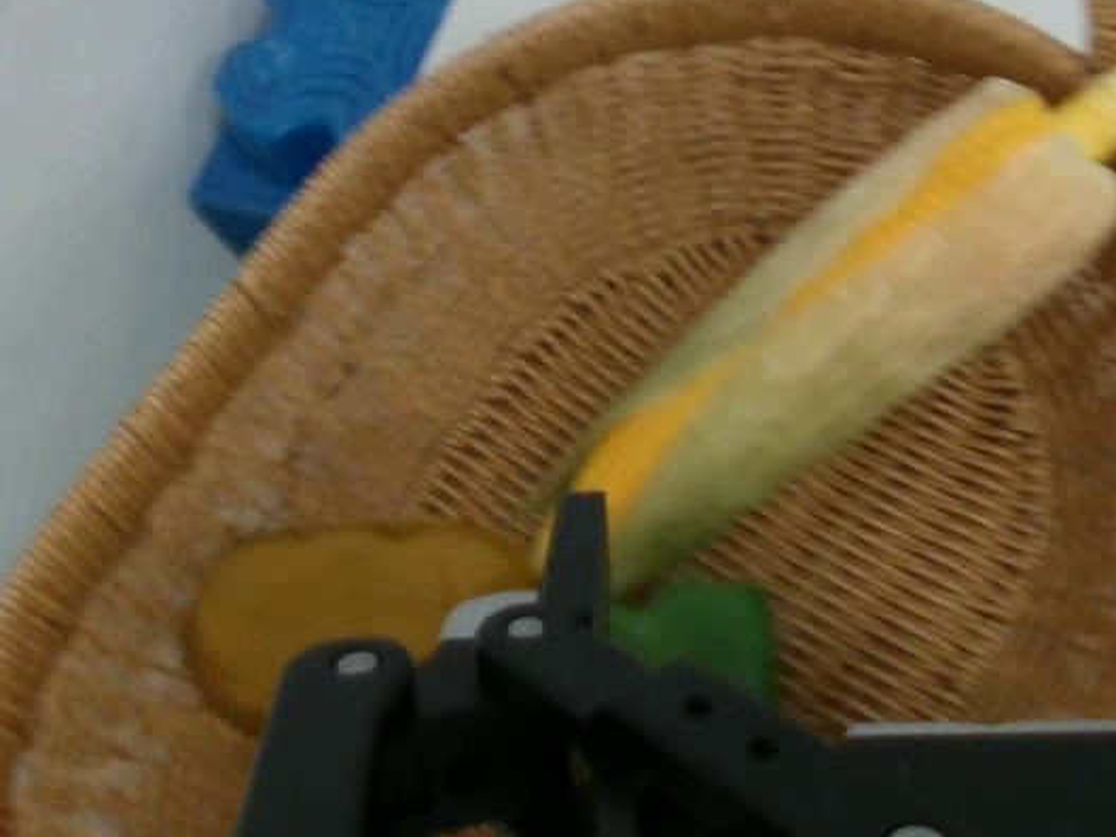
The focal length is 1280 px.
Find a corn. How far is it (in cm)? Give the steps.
Position in the image: (888, 316)
Edge pixels: (809, 218), (934, 381)
Size in the image = sqrt((934 - 809)^2 + (381 - 218)^2) = 205 px
Real size ≈ 5.2 cm
Depth = focal length * real size / size in the image = 1280 * 5.2 / 205 = 32.5 cm
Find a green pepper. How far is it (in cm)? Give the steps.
Position in the image: (697, 628)
Edge pixels: (634, 604), (773, 648)
Size in the image = sqrt((773 - 634)^2 + (648 - 604)^2) = 146 px
Real size ≈ 3.5 cm
Depth = focal length * real size / size in the image = 1280 * 3.5 / 146 = 30.7 cm
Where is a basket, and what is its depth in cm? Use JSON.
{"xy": [528, 64], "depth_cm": 36.9}
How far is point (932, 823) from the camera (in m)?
0.095
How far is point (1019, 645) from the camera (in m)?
0.341
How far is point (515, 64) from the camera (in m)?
0.368
